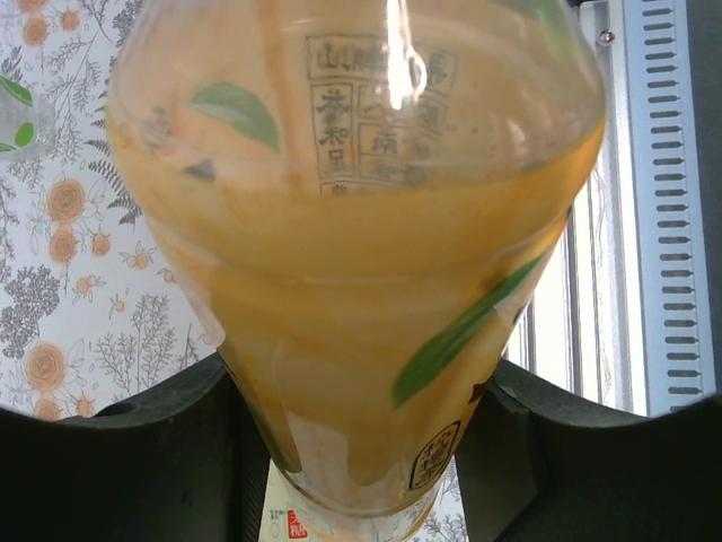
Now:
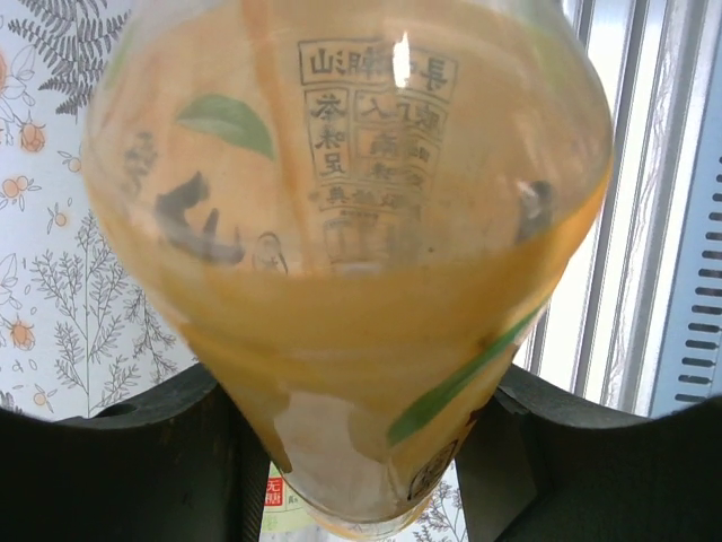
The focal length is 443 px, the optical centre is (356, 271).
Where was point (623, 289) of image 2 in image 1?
[597, 313]
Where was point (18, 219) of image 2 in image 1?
[87, 310]
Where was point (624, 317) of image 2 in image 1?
[604, 338]
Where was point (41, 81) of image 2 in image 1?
[109, 202]
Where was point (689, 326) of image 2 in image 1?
[666, 340]
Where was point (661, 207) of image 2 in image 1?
[615, 238]
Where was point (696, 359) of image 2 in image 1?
[681, 370]
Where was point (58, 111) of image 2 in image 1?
[120, 222]
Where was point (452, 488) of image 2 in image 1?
hidden
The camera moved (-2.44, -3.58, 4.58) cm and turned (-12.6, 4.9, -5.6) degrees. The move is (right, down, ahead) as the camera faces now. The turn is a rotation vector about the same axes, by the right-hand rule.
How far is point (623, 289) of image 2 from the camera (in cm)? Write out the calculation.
Same point in image 1: (597, 313)
Lens distortion: small
Corrected for the turn = (597, 313) rotated by (12.6, -4.9, 5.6) degrees = (549, 236)
Parallax in x = 549 - 623 = -74 px
Pixels from centre = 549 - 356 = 193 px
Depth = (focal length * move right - pixels from centre * move ahead) / parallax = (443 * (-2.44) - 193 * 4.58) / (-74) = (-1080.92 - 883.94) / (-74) = -1964.86 / (-74) = 26.6 cm
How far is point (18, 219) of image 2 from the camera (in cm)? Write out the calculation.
Same point in image 1: (87, 310)
Lens distortion: small
Corrected for the turn = (87, 310) rotated by (12.6, -4.9, 5.6) degrees = (31, 181)
Parallax in y = 181 - 219 = -38 px
Pixels from centre = 181 - 271 = -90 px
Depth = (focal length * move down - pixels from centre * move ahead) / parallax = (443 * (-3.58) - (-90) * 4.58) / (-38) = (-1585.94 - (-412.2)) / (-38) = -1173.74 / (-38) = 30.9 cm
